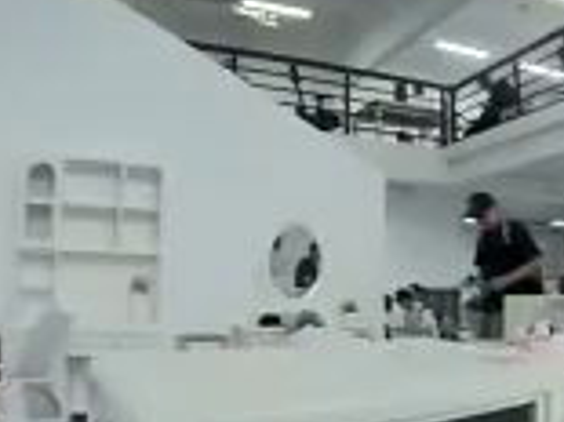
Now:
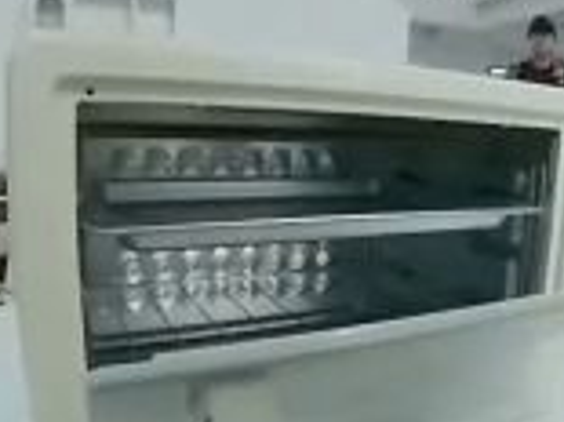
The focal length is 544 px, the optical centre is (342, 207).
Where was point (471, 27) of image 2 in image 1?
[443, 182]
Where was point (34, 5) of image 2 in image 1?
[26, 174]
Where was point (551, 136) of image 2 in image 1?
[529, 407]
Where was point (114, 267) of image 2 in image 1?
out of view
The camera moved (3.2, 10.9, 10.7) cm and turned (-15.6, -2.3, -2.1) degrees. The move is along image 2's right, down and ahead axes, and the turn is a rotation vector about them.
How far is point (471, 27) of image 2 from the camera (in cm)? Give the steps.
In image 1: (443, 182)
Lens distortion: too large to triangulate
Estimated depth: about 618.6 cm
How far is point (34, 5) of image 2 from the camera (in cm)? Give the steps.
In image 1: (26, 174)
Lens distortion: too large to triangulate
Estimated depth: about 325.9 cm
